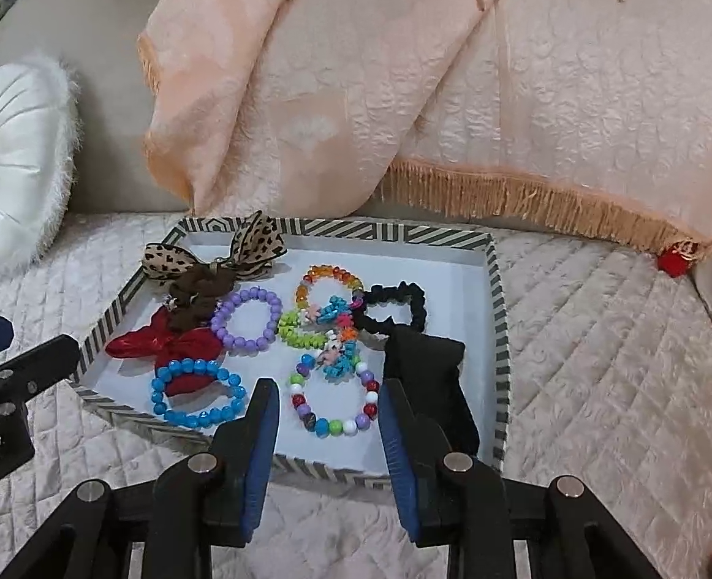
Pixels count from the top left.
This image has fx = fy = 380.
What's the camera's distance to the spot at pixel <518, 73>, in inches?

11.5 inches.

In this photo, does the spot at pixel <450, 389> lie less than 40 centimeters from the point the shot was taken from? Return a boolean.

True

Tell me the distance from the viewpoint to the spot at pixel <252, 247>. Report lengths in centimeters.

35.6 centimeters.

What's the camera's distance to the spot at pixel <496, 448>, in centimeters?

19.9 centimeters.

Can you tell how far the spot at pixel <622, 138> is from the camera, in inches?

11.8 inches.

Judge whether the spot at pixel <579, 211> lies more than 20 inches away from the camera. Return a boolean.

False

